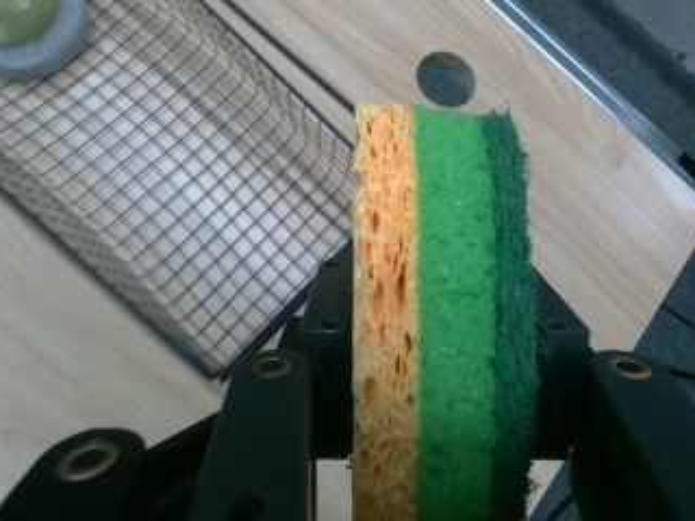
Estimate, in the real 3D scene, the distance from point (5, 142) to point (72, 261). Answer in metres. -> 0.089 m
How distant is point (517, 98) from point (331, 64)? Answer in metres. -> 0.154 m
Estimate the distance from the camera to point (331, 64). Answer in metres. -> 0.361 m
Point (517, 98) — depth? Answer in metres. -> 0.378 m
Are the camera and point (14, 365) less than 0.2 m apart? Yes or no? -> no
Guess how far point (5, 142) is from the lens. Answer in metres. -> 0.316 m
Work out how far point (35, 66) is from the camera's viewpoint. Answer in metres. -> 0.313 m
Estimate the distance that separates point (35, 66) and point (14, 365). Answer in metres. -> 0.187 m
